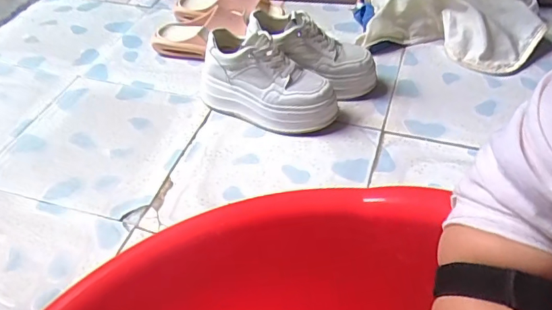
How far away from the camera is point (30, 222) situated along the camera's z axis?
0.708 meters

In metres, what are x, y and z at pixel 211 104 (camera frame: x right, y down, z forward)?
(-0.113, -0.088, 0.863)

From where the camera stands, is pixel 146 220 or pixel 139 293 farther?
pixel 146 220

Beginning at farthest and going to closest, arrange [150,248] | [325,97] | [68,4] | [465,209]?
[68,4] > [325,97] > [150,248] > [465,209]

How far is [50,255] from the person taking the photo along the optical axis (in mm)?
670

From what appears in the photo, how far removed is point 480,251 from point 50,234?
0.600 metres

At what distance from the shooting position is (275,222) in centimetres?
43.2

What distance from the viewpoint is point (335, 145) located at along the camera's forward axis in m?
0.801

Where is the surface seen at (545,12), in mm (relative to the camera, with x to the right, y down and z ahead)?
(594, -314, 1081)

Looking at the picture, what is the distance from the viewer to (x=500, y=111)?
2.847 feet

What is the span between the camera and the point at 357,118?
850 millimetres

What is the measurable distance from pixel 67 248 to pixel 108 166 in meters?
0.156

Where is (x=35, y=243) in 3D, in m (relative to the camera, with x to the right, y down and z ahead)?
(-0.334, 0.123, 0.682)

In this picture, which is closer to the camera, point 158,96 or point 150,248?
point 150,248

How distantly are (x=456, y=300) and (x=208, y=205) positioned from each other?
1.618 ft

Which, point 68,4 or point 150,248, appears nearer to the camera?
point 150,248

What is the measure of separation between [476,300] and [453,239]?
1.62 inches

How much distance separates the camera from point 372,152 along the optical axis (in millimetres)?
795

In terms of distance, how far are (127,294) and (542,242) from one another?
1.011ft

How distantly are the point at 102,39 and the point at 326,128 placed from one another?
55.7 cm

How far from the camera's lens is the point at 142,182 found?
0.751 metres

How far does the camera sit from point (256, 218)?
1.406 feet

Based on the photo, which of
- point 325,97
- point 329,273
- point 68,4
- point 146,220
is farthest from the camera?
point 68,4
